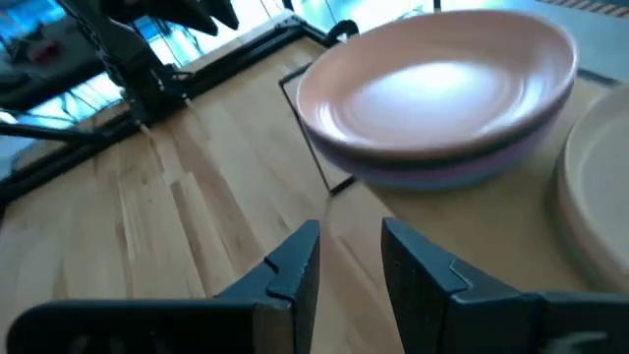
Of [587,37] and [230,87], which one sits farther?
[587,37]

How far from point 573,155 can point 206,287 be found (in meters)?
0.396

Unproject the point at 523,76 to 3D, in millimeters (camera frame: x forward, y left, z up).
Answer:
(239, -154, 77)

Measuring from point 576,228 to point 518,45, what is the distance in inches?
6.25

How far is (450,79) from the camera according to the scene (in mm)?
272

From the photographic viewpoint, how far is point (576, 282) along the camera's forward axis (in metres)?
0.172

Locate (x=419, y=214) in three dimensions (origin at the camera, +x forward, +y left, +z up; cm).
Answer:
(22.5, -7.0, -2.7)

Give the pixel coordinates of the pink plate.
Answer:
(443, 80)

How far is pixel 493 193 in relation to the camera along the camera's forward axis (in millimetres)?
220

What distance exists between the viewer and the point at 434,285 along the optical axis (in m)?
0.065

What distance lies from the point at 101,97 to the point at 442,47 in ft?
2.839

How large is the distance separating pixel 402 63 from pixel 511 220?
0.173 m

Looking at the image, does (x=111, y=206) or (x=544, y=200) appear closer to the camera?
(x=544, y=200)

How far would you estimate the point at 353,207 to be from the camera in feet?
1.380

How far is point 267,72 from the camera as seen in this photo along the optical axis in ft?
2.278

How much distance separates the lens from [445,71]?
0.280 metres

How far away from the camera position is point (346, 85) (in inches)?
11.66

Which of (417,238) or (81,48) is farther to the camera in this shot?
(81,48)
